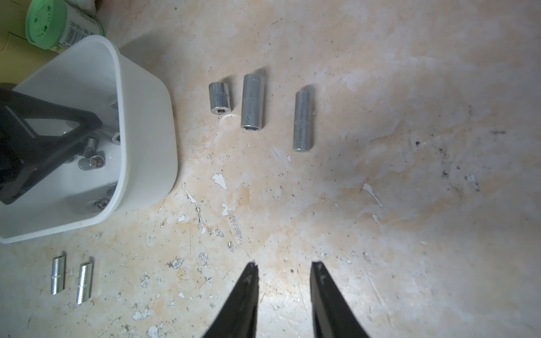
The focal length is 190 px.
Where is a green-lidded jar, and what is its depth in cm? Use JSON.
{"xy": [59, 25], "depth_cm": 23.5}
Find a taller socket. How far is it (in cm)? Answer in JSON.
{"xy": [254, 82], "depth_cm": 17.3}
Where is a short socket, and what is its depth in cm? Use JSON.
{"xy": [218, 89], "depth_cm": 18.5}
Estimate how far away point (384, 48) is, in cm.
15.6
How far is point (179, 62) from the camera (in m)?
0.229
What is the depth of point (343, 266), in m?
0.156
